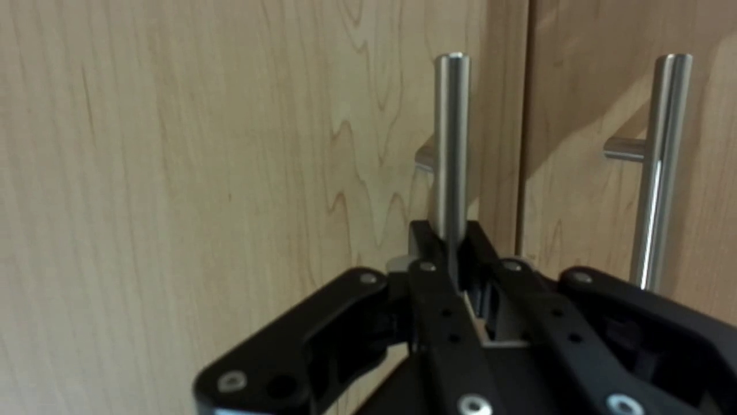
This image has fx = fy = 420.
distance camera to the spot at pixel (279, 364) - 9 cm
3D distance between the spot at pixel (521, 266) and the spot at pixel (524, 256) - 8 cm
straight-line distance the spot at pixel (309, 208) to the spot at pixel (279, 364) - 9 cm
